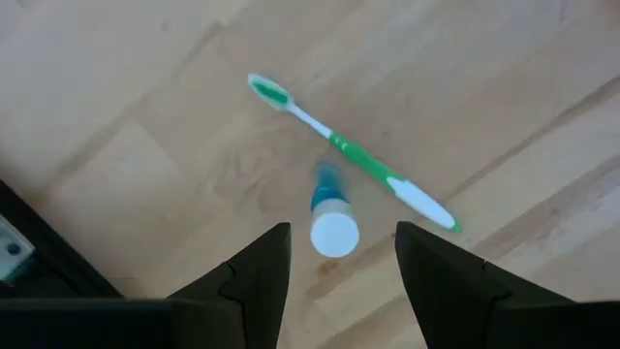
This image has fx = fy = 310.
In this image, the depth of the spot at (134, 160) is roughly 8.8 inches.
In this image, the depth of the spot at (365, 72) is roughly 8.1 inches.
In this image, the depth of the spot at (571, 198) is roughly 8.7 inches.
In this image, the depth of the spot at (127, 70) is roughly 8.2 inches.
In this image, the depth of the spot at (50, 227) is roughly 9.3 inches.
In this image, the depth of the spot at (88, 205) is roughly 9.2 inches.
